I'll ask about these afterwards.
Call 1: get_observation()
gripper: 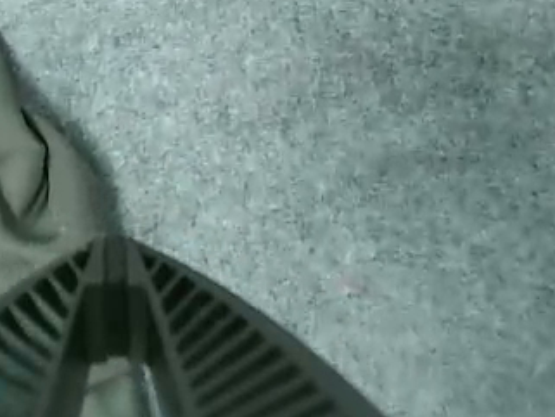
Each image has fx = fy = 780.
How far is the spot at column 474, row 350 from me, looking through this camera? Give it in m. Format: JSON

{"value_m": 0.290}

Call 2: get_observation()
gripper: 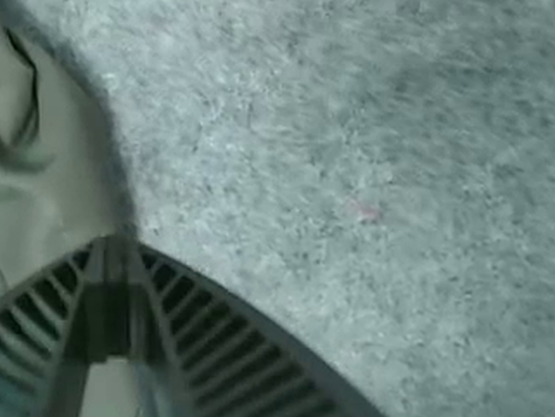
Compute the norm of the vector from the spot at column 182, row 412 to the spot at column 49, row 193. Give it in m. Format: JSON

{"value_m": 0.181}

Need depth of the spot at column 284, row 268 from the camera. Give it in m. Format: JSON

{"value_m": 0.273}

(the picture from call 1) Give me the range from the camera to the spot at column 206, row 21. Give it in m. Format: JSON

{"value_m": 0.308}

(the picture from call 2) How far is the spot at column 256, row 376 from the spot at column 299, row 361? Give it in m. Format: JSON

{"value_m": 0.006}

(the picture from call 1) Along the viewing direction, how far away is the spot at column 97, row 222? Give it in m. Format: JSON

{"value_m": 0.289}

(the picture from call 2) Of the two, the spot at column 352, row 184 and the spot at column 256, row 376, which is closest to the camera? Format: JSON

{"value": "spot at column 256, row 376"}

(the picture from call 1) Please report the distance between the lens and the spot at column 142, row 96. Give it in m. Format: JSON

{"value_m": 0.307}

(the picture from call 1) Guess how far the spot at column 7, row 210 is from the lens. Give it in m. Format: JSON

{"value_m": 0.294}

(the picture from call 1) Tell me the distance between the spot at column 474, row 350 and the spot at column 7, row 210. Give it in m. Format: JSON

{"value_m": 0.178}

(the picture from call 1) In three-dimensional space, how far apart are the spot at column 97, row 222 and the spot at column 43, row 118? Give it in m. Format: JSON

{"value_m": 0.050}

